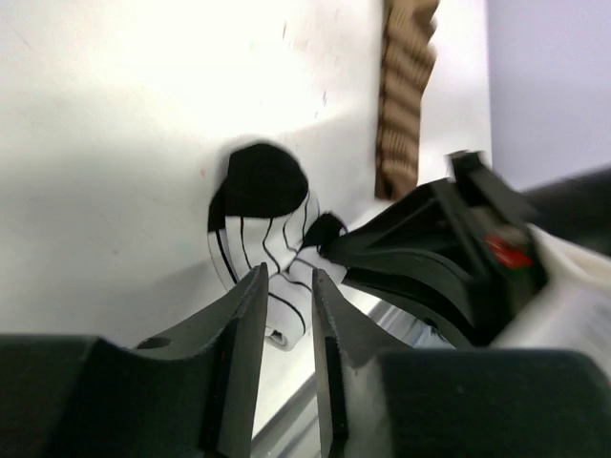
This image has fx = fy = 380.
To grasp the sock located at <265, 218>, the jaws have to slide left.
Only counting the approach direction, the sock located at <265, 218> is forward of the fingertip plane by 5.5 centimetres.
